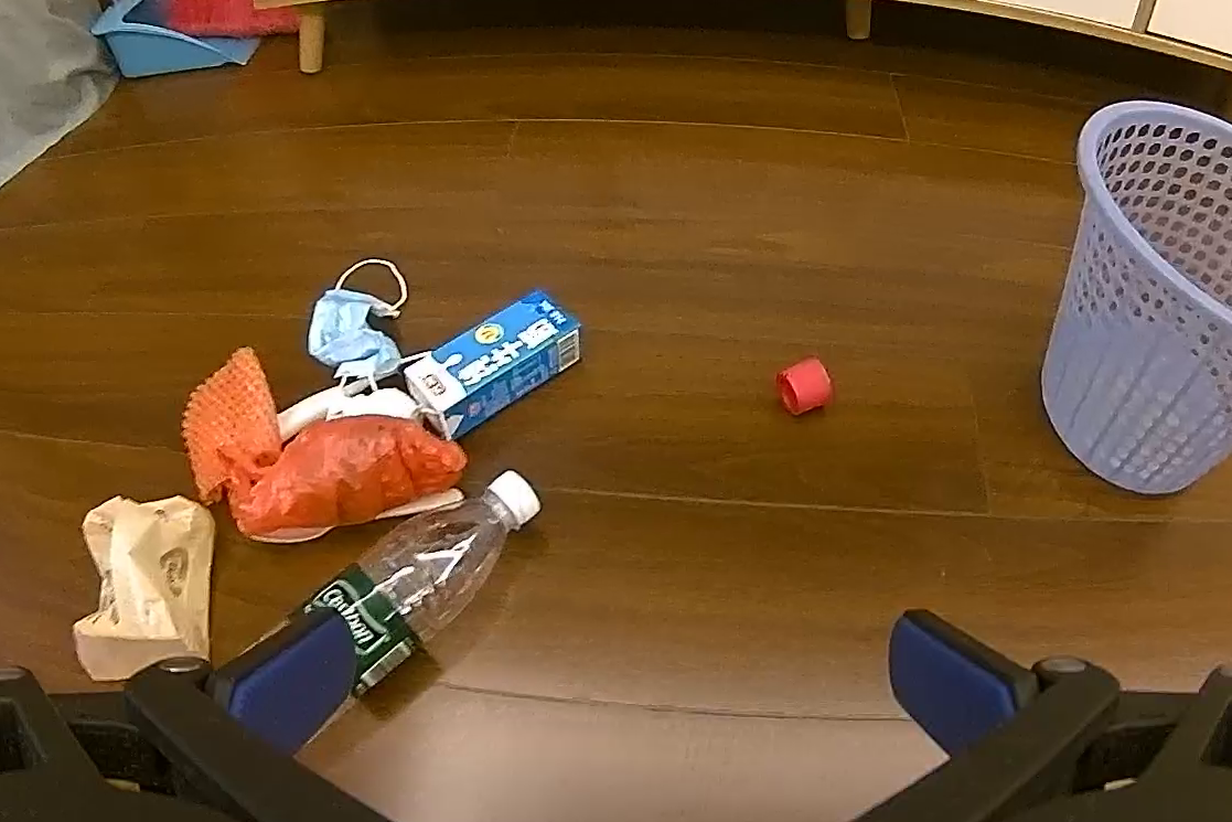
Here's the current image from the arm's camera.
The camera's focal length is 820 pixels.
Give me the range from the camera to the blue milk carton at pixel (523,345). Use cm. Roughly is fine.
57 cm, roughly.
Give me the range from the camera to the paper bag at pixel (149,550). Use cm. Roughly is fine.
46 cm, roughly.
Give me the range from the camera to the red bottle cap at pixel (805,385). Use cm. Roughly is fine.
56 cm, roughly.
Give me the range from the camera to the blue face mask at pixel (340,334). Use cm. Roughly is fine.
60 cm, roughly.
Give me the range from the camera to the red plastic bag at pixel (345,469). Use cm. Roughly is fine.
49 cm, roughly.
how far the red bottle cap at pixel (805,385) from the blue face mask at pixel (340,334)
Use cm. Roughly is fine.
I get 35 cm.
